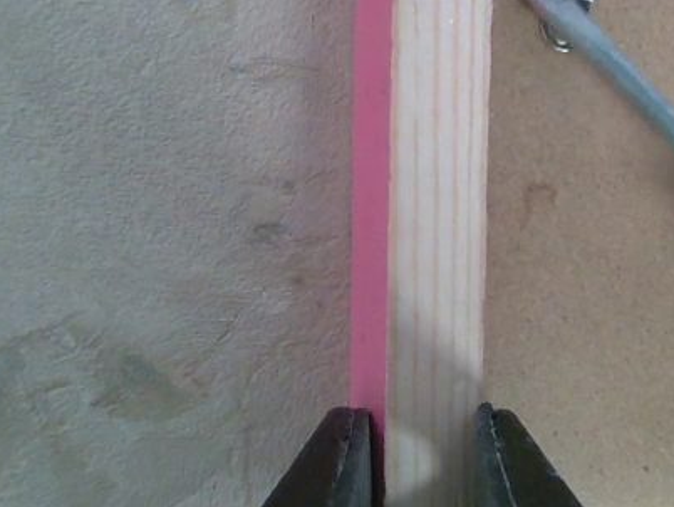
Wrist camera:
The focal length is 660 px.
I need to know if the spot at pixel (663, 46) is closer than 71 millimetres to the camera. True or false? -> False
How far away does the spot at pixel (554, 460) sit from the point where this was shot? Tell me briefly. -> Estimated at 105 millimetres.
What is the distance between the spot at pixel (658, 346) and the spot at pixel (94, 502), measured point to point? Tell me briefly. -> Around 90 millimetres, point to point.
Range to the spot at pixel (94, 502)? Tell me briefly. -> Roughly 100 millimetres from the viewpoint.
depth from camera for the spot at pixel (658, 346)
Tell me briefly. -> Roughly 105 millimetres.
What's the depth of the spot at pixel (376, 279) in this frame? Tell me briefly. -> 88 millimetres.
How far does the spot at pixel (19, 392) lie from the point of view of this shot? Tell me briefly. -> The spot at pixel (19, 392) sits about 96 millimetres away.
